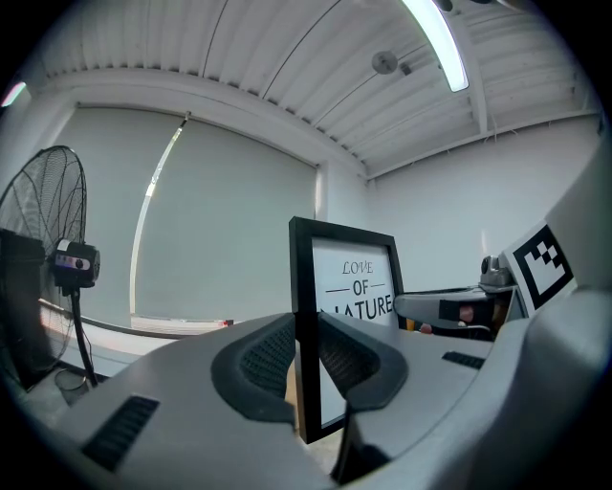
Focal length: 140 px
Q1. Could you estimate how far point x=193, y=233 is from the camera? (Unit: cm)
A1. 122.0 centimeters

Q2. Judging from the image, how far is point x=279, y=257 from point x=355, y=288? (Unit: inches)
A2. 65.7 inches

